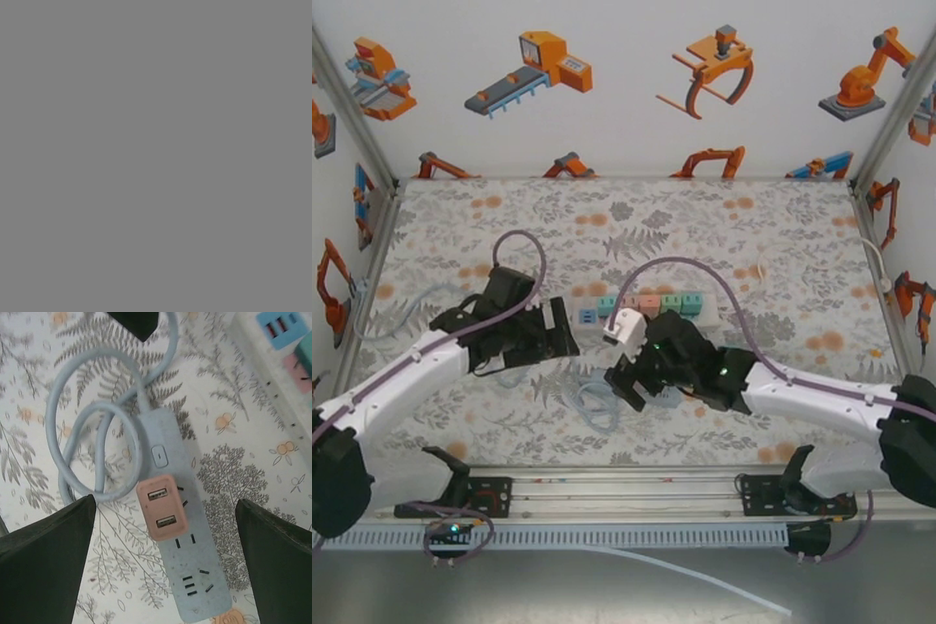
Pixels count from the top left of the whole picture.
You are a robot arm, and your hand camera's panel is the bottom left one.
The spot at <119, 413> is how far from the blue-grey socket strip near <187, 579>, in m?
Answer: About 0.142 m apart.
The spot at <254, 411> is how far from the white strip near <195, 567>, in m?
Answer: About 0.148 m apart.
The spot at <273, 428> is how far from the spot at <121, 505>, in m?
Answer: About 0.157 m apart.
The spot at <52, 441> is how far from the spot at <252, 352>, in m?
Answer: About 0.182 m apart.
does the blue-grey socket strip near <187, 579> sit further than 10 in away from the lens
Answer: No.
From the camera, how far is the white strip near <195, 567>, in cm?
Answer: Maybe 21.2 cm.
